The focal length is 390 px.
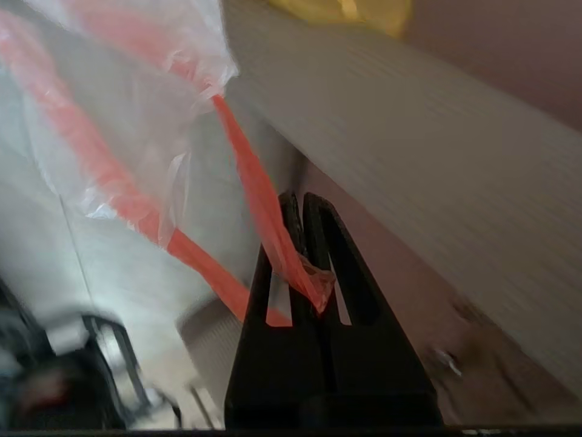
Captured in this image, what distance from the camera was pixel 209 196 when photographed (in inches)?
36.05

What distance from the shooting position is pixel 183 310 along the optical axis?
1122 mm

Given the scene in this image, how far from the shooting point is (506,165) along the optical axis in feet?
1.069

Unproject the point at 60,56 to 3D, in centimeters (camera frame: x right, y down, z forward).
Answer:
(-35.1, -24.7, 57.2)

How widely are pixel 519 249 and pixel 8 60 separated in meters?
0.694

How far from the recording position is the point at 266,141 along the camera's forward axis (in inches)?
37.35

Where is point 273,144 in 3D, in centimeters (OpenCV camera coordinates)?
(-4.6, -18.4, 97.3)

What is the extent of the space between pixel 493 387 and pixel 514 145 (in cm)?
46.3

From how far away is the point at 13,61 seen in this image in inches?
21.94

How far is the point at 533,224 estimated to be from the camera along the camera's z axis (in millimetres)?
304

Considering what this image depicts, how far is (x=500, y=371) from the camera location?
0.608 m

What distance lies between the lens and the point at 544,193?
0.307 metres

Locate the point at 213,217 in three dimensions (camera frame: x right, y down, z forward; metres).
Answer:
(-0.192, -0.003, 0.959)

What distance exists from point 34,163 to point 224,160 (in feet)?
1.221

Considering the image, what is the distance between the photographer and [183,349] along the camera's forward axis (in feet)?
4.001
